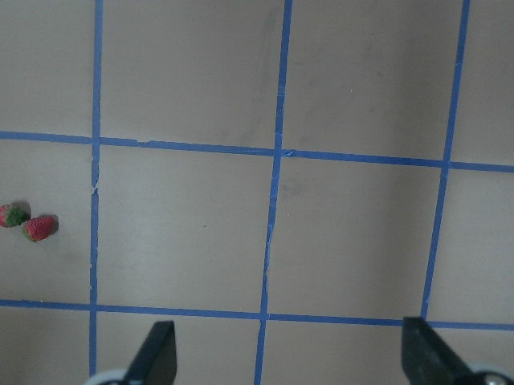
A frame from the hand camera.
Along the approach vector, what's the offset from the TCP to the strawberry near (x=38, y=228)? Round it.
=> around 32 cm
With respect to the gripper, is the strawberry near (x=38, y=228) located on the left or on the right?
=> left
